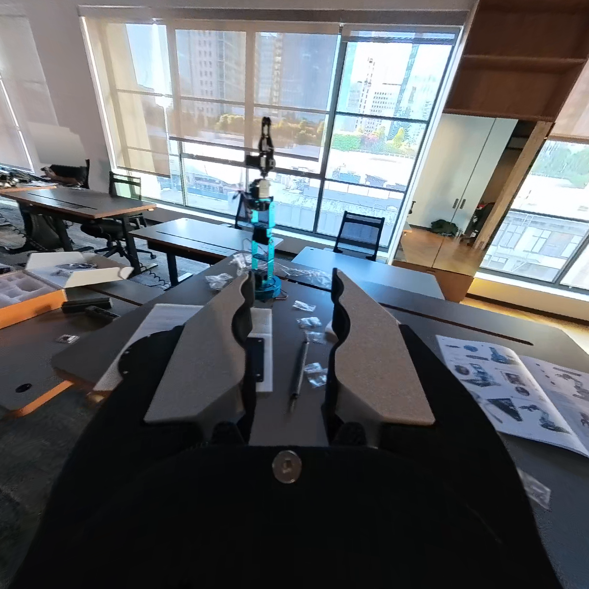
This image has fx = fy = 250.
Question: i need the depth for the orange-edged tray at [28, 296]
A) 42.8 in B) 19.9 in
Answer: A)

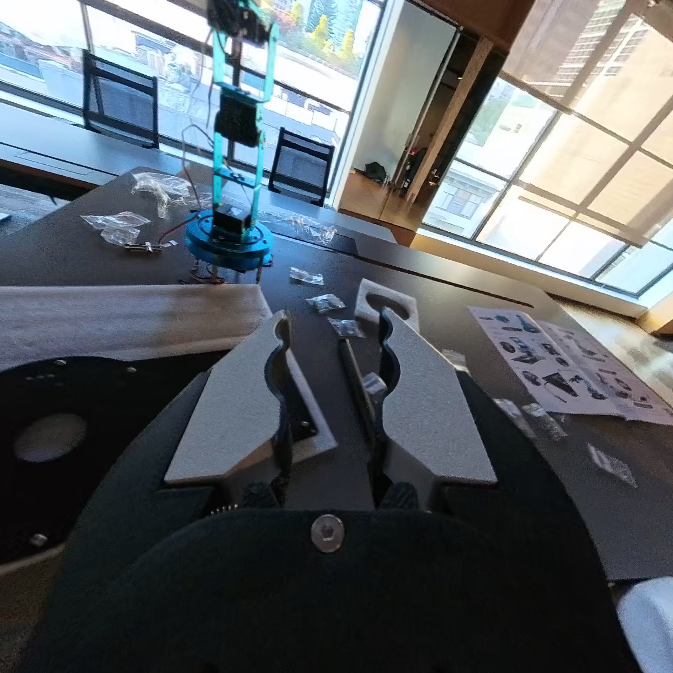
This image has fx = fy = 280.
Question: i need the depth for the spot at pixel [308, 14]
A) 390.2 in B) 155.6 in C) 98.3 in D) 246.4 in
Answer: C)

